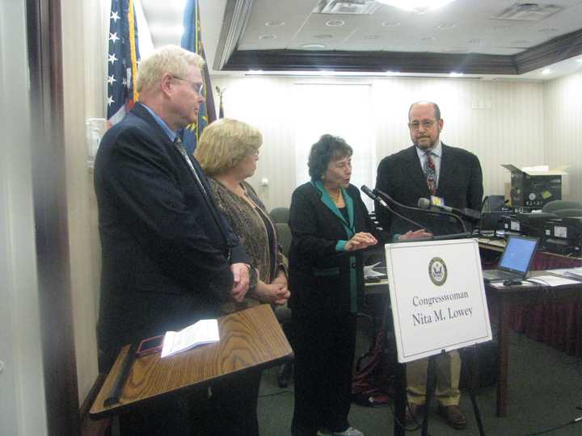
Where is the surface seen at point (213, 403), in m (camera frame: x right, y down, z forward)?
(-0.24, 0.57, 1.40)

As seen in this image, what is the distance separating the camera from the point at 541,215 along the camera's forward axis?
3449mm

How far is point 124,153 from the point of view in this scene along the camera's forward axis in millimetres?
1167

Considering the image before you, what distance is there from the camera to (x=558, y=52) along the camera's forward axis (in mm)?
5586

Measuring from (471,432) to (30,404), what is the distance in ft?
6.72

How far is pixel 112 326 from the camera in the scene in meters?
1.20

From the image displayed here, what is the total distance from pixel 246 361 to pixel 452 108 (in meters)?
6.71

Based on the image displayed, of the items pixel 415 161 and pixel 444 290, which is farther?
pixel 415 161

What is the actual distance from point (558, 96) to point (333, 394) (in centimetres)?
658

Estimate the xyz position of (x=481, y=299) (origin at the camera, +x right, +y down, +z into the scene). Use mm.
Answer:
(645, 278, 1546)

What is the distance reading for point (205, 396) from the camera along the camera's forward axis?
54.7 inches

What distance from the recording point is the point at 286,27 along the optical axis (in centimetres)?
485

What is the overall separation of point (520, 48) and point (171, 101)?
5.93m

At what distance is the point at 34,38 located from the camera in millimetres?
1055

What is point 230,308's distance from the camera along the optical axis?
1502 millimetres

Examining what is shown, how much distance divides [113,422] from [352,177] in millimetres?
5410

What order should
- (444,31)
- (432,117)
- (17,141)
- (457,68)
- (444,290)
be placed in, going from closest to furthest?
1. (17,141)
2. (444,290)
3. (432,117)
4. (444,31)
5. (457,68)

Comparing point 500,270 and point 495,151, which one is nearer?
point 500,270

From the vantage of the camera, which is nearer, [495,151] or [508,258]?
[508,258]

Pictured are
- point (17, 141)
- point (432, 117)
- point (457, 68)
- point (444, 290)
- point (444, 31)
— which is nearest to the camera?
point (17, 141)

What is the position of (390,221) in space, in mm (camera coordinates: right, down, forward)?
(544, 20, 2486)

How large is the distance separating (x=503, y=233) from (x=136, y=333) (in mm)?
3778

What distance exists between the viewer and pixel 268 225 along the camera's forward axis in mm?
1700
